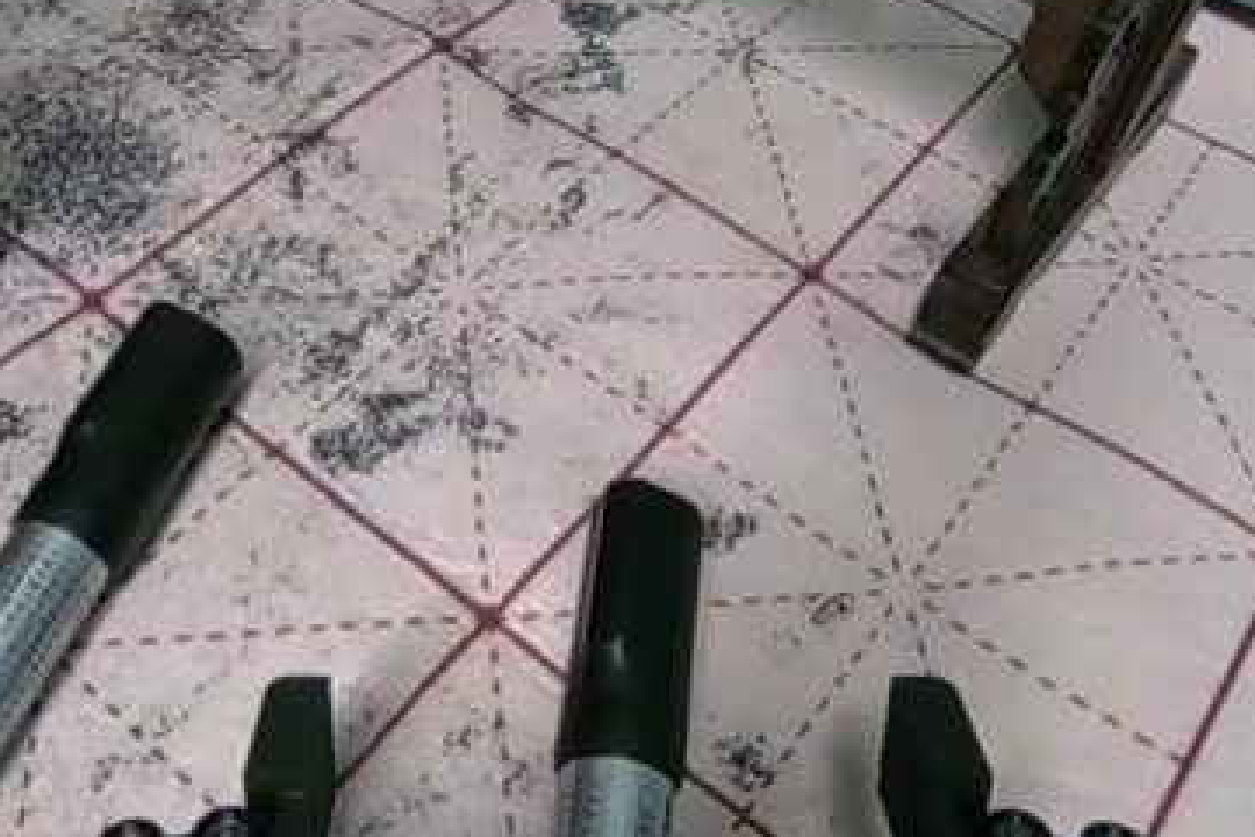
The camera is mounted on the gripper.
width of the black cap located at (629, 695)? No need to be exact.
roughly 2 cm
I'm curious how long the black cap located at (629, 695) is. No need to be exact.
roughly 4 cm
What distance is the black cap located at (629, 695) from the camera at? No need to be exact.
roughly 20 cm
